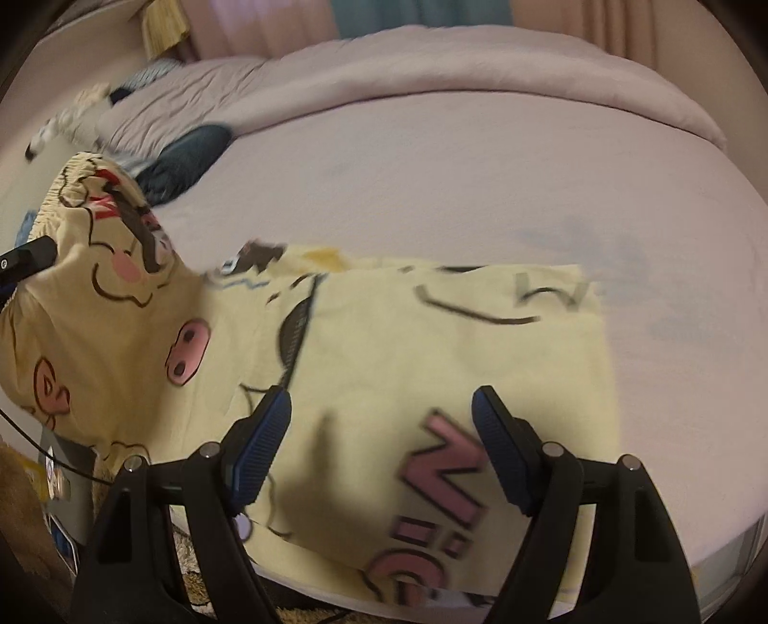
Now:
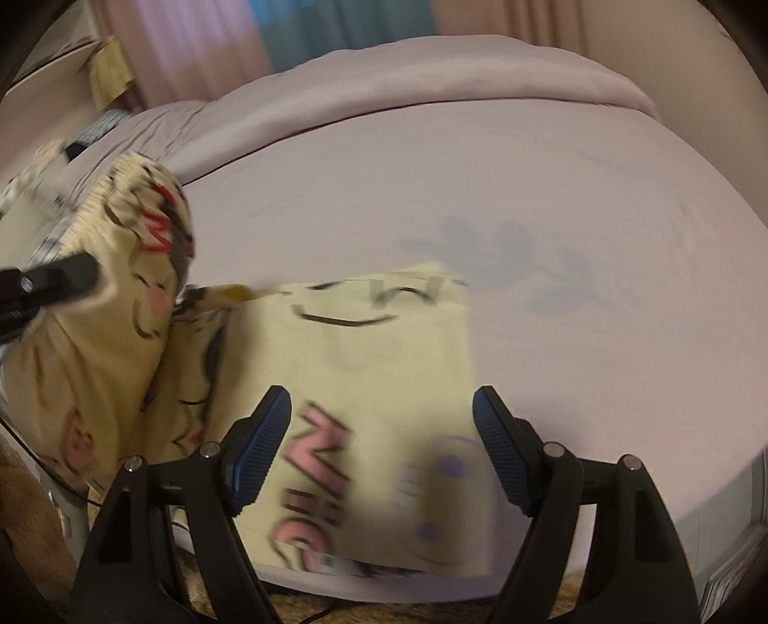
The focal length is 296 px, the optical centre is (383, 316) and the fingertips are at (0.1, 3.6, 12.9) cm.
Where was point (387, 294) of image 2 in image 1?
[531, 292]
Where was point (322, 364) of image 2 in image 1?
[452, 364]
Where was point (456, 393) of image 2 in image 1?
[601, 415]
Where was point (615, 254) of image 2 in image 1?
[713, 288]
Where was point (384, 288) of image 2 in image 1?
[530, 284]
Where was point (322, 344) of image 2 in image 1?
[453, 339]
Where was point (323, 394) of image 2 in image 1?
[453, 401]
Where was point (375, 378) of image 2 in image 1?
[520, 389]
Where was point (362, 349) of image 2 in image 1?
[502, 351]
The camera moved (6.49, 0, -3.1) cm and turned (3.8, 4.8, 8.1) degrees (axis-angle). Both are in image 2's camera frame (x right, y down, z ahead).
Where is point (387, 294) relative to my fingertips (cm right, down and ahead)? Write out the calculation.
Match in image 1: (531, 292)
Lens distortion: too large to triangulate
Depth by eye ≈ 19.5 cm
Right of the camera = (x - centre x) · depth / focal length = (387 - 383) · 19.5 / 296 = 0.3 cm
Down from the camera = (y - centre y) · depth / focal length = (294 - 316) · 19.5 / 296 = -1.4 cm
Offset = (right, down, depth) - fingertips = (0.3, -1.4, 19.5) - (0.1, 3.6, 12.9) = (0.2, -5.0, 6.6) cm
Would closing now pinch that exact spot? no
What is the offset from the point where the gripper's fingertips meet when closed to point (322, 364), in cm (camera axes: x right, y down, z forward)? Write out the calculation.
Match in image 1: (452, 364)
Lens distortion: small
Without the rotation = (452, 364) rotated by (-3.8, -4.8, -8.1) degrees = (434, 375)
Parallax in x = 434 - 322 = 112 px
Pixels from centre = 434 - 383 = 51 px
Depth = (focal length · move right - pixels from centre · move ahead) / parallax = (296 · 6.49 - 51 · (-3.1)) / 112 = (1921.04 - (-158.1)) / 112 = 2079.14 / 112 = 18.6 cm
Right of the camera = (x - centre x) · depth / focal length = (322 - 383) · 18.6 / 296 = -3.8 cm
Down from the camera = (y - centre y) · depth / focal length = (364 - 316) · 18.6 / 296 = 3.0 cm
Offset = (right, down, depth) - fingertips = (-3.8, 3.0, 18.6) - (0.1, 3.6, 12.9) = (-3.9, -0.6, 5.7) cm
Would closing now pinch that exact spot? no
